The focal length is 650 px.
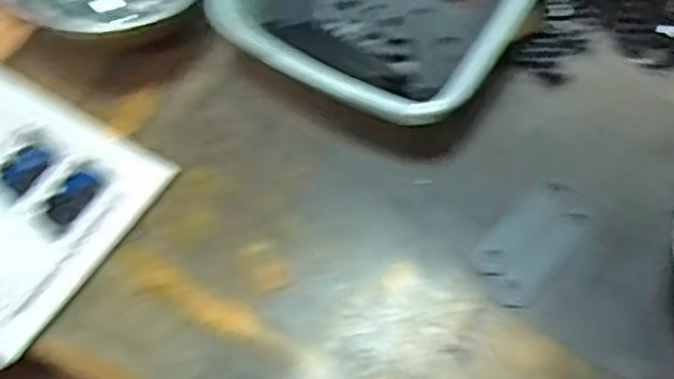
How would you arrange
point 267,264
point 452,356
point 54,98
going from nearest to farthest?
point 452,356 < point 267,264 < point 54,98

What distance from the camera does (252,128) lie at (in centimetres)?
60.7

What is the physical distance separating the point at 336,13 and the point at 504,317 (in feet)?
1.05

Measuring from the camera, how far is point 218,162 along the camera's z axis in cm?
60.1

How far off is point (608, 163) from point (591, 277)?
12.5 cm

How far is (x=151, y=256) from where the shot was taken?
0.57 meters

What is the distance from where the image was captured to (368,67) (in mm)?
606

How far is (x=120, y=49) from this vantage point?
2.100 ft

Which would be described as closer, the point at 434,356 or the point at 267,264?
the point at 434,356

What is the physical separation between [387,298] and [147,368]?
0.19 meters

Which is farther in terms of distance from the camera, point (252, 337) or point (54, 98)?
point (54, 98)

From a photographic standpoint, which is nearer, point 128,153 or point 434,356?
point 434,356

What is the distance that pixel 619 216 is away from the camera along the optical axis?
52.1 cm

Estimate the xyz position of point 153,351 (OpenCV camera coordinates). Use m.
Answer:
(-0.136, 0.127, 0.531)

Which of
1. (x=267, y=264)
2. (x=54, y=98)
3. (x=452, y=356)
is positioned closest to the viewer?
(x=452, y=356)

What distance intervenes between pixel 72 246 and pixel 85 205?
3.6 cm

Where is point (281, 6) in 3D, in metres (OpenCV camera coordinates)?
(-0.044, -0.165, 0.639)

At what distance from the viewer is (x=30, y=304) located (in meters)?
0.56

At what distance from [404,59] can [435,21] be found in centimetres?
4.8

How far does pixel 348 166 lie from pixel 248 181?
0.09 metres

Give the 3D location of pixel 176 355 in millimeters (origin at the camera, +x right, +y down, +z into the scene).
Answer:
(-119, 130, 527)

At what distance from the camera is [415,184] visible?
1.914ft

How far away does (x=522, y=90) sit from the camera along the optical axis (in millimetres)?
609
